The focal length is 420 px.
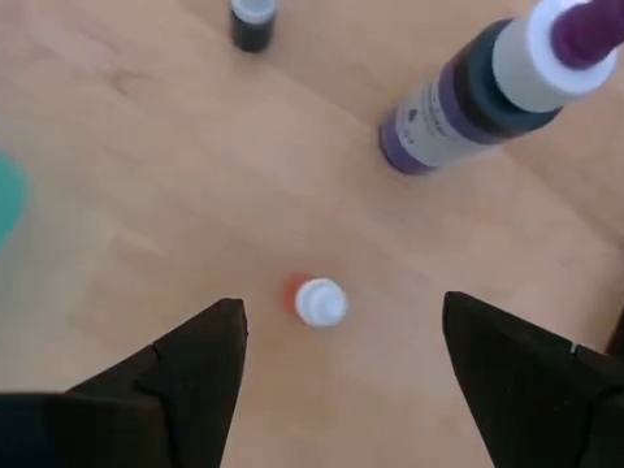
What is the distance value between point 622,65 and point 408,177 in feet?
0.446

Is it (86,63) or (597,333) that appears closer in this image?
(86,63)

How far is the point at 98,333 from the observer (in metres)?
0.167

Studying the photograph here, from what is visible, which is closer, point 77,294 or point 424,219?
point 77,294

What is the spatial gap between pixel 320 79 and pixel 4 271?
0.497ft

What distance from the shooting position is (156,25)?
17.5 centimetres

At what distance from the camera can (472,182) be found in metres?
0.202

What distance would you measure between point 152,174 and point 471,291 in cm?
15.2

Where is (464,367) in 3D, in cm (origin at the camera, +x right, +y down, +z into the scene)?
(3.4, 3.0, 9.5)

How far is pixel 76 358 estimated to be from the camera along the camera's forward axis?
0.165 m

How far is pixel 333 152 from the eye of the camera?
18.9cm

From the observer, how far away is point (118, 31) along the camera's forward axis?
0.172 m

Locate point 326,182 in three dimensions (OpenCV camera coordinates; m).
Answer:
(0.007, -0.023, 0.188)

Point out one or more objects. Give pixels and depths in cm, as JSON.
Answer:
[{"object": "white cap", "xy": [317, 302], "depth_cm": 16.7}, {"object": "small dark bottle", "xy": [254, 24], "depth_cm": 16.8}, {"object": "larger purple bottle", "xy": [499, 85], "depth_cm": 11.7}]

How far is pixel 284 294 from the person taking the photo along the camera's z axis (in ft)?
0.598

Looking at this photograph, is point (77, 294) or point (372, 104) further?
point (372, 104)

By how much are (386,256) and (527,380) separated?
119 mm

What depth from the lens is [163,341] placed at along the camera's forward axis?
75mm
